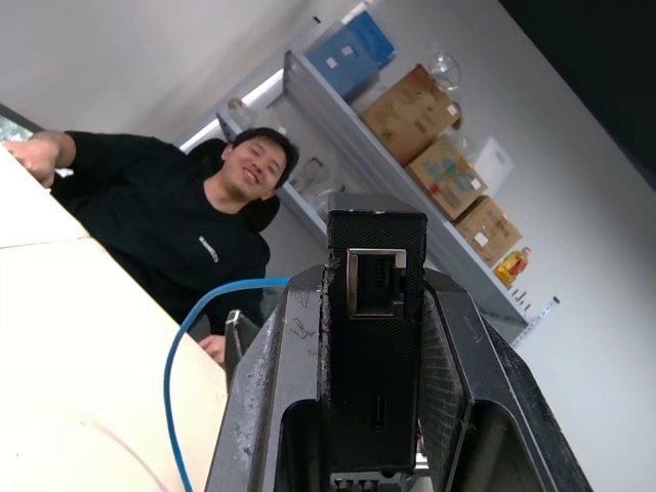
Estimate how far from the lens the small black box @ (373, 337) is.
[A] 8.7 cm
[B] 51.0 cm
[C] 28.3 cm
[D] 15.7 cm
A
By how much does the camera's distance to the spot at (159, 176) exceed its distance to the spot at (371, 234)?
[A] 85.1 cm
[B] 174.8 cm
A
Estimate how far from the lens the spot at (431, 370) is.
[A] 1.9 cm
[B] 0.9 cm
[C] 7.9 cm
[D] 3.8 cm
C
For the spot at (400, 204) and the spot at (165, 205), whose distance to the camera is larger?
[A] the spot at (165, 205)
[B] the spot at (400, 204)
A
Hey, which is nearer the camera, the spot at (219, 246) or the spot at (317, 378)?
[A] the spot at (317, 378)
[B] the spot at (219, 246)
A
